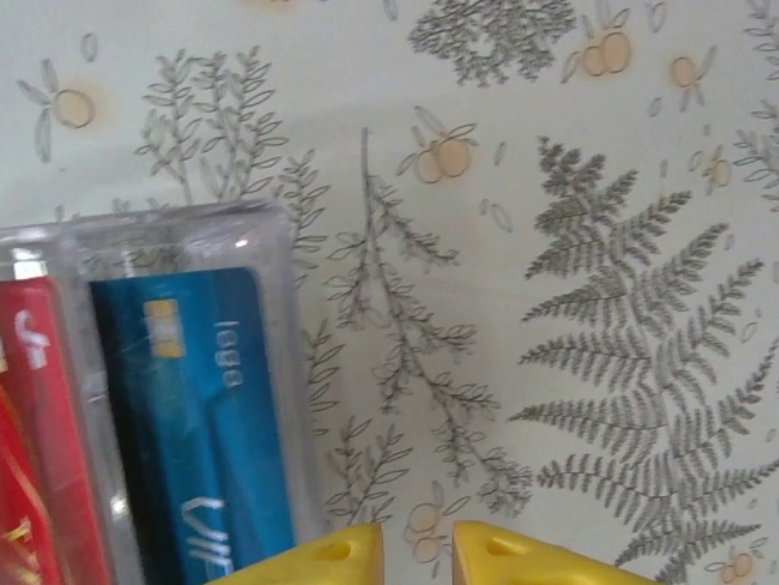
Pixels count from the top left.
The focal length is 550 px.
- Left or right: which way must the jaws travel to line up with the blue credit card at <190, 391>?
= left
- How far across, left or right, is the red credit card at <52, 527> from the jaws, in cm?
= 7.1 to the left
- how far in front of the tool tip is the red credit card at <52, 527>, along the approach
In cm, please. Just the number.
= 1.1
